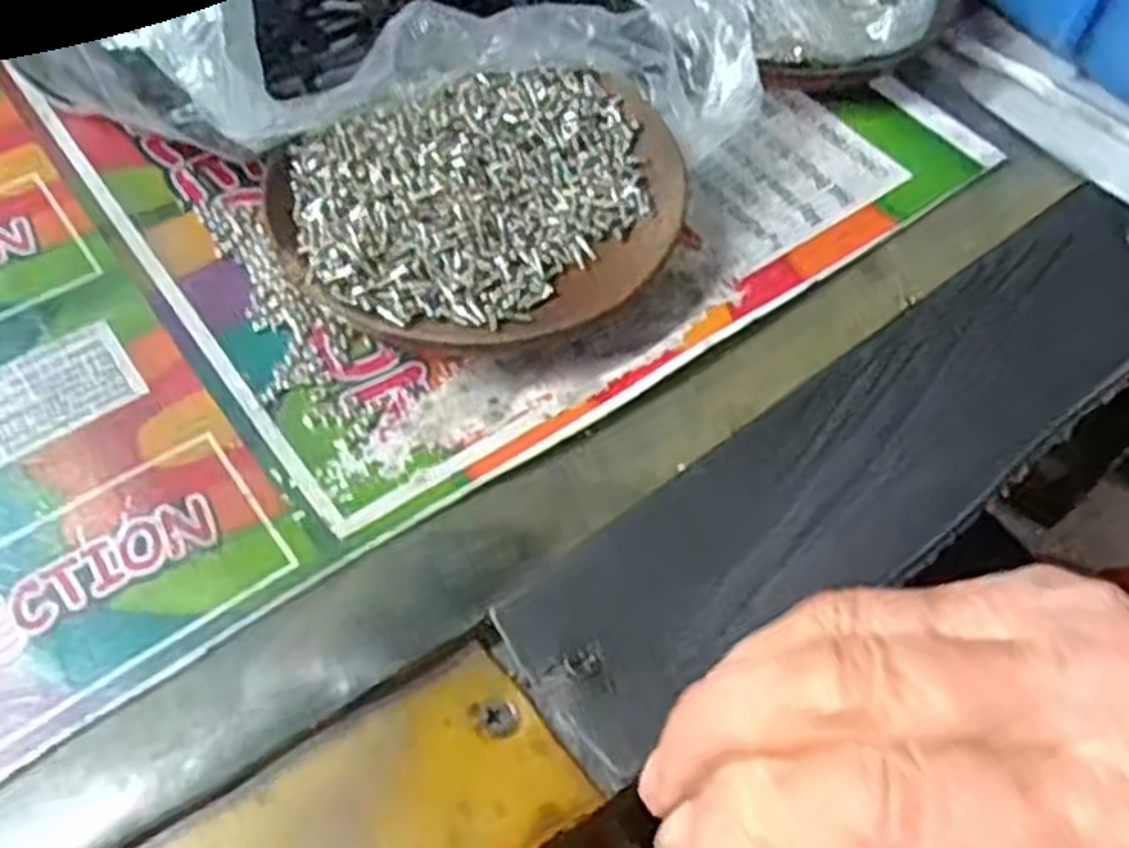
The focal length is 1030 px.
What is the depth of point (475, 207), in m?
0.27
